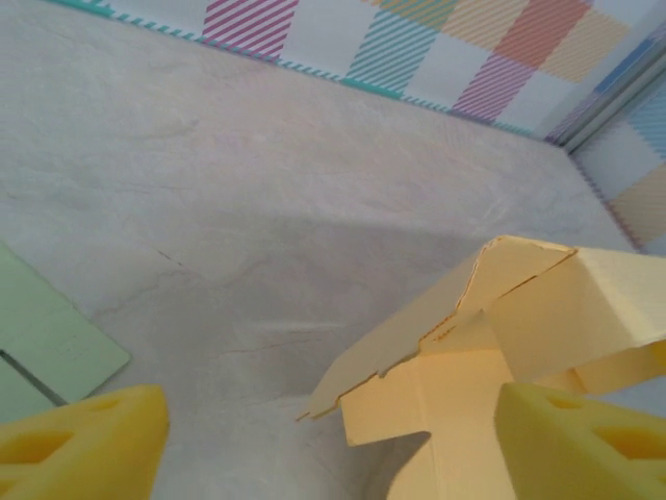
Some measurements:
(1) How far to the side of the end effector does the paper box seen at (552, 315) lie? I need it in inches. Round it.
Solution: 3 in to the right
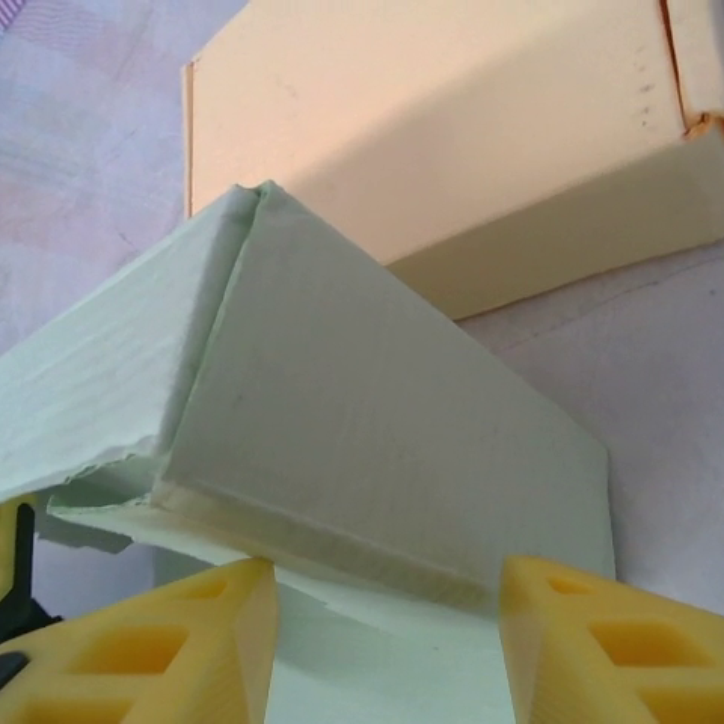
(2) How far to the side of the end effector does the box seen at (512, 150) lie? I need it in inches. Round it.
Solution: 1 in to the right
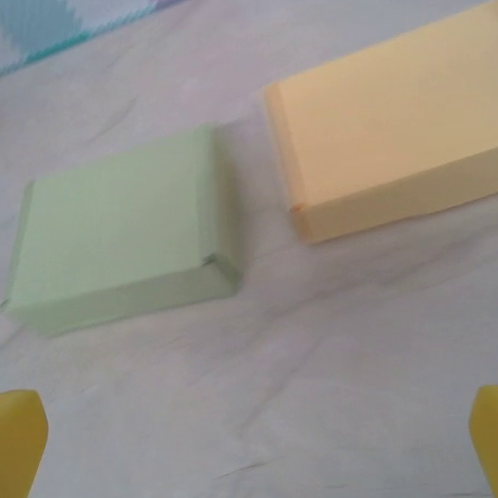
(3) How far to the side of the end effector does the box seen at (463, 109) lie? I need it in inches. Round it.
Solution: 4 in to the right
